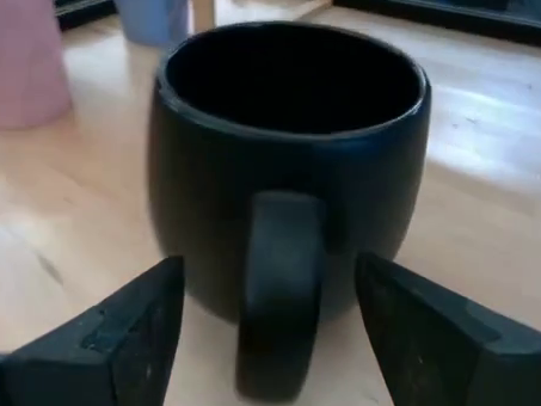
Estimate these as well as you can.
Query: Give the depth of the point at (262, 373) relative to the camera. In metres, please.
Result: It's 0.095 m away.
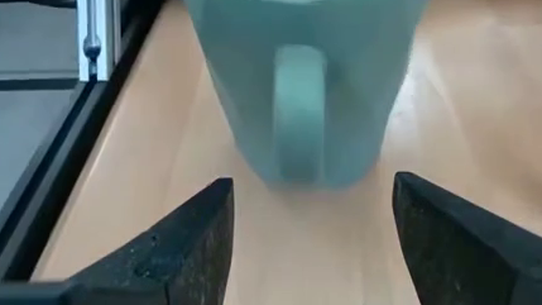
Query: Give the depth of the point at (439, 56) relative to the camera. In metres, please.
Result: It's 0.243 m away.
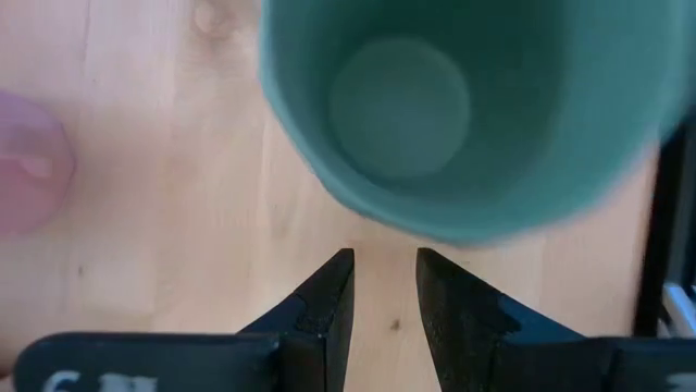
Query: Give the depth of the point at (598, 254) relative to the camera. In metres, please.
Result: It's 0.165 m away.
